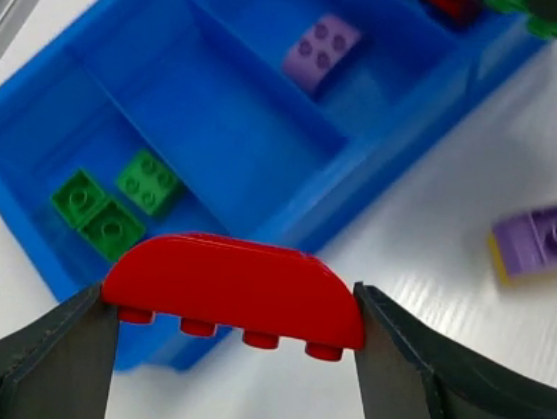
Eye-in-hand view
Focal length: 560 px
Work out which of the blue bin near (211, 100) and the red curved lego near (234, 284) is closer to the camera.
The red curved lego
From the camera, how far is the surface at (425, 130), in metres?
0.34 metres
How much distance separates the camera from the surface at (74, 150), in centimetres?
41 centimetres
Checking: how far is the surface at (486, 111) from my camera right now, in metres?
0.36 metres
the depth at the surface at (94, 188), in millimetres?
381 millimetres
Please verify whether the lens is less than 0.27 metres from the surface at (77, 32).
No
